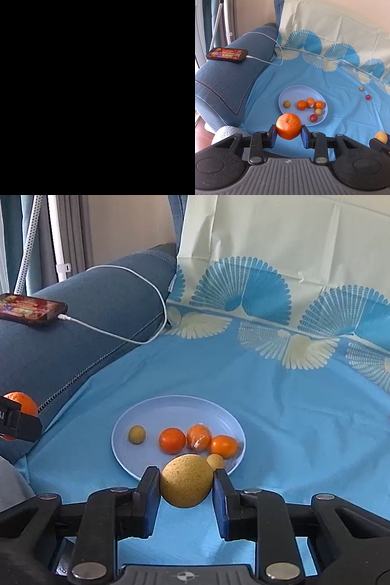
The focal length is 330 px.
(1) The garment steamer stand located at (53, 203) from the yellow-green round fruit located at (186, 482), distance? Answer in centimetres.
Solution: 103.0 centimeters
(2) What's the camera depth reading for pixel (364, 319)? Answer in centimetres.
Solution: 72.7 centimeters
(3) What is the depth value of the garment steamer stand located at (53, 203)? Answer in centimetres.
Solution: 82.7 centimeters
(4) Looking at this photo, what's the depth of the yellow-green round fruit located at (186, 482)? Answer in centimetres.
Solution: 12.1 centimeters
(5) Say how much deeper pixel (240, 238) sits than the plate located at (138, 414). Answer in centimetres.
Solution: 23.9 centimeters
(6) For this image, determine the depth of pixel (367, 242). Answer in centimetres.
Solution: 66.0 centimeters
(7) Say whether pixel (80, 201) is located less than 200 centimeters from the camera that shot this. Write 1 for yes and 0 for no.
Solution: 1
